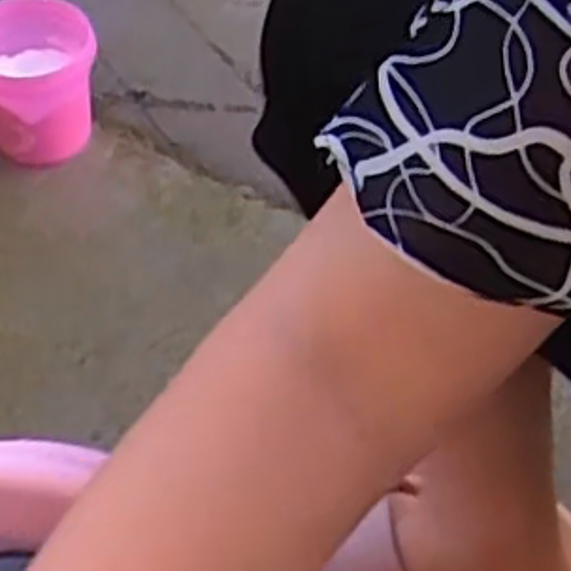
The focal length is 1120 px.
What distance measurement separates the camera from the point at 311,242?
0.337 m

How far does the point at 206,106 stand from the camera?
0.944 meters

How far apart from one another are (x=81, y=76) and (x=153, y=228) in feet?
0.426

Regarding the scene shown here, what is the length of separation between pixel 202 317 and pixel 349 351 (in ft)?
1.629

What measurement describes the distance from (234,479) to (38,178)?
60.7cm

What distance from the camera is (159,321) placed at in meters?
0.808

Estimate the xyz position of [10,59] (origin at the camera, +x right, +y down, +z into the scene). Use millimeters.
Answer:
(-224, -184, 899)

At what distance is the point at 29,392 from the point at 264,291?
45.1 cm

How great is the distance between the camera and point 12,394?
0.763 metres

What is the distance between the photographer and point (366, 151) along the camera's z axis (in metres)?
0.304

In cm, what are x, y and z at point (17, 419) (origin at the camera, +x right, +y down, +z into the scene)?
(-17.5, 8.7, 74.4)

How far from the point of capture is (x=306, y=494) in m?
0.342

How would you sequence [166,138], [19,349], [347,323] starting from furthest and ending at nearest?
[166,138] > [19,349] > [347,323]

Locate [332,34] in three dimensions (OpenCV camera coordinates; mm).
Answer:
(21, -110, 485)

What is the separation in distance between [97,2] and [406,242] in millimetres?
766

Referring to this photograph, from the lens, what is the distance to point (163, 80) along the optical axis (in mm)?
956

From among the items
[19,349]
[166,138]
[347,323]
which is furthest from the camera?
[166,138]

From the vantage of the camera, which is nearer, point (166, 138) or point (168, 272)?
point (168, 272)

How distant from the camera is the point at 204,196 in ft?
2.932

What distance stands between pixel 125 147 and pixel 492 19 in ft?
2.209

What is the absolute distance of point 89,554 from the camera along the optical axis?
327mm

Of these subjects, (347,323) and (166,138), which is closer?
(347,323)
